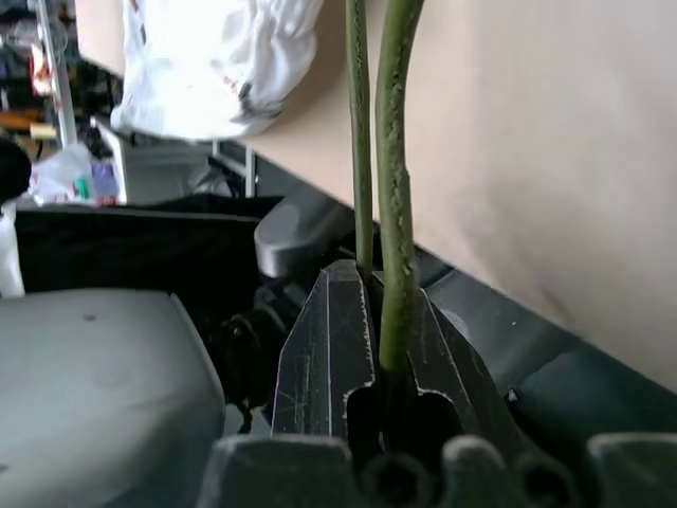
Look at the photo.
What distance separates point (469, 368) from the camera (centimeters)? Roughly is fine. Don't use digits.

six centimetres

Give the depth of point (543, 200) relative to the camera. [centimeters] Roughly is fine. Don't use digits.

fourteen centimetres

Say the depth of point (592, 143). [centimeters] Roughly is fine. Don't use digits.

thirteen centimetres

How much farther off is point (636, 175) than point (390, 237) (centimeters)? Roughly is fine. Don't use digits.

six centimetres

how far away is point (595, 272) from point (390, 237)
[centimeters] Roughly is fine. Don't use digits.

eleven centimetres

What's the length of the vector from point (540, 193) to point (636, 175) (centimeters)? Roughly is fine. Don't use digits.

three centimetres

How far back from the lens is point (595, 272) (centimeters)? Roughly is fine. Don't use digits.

thirteen centimetres

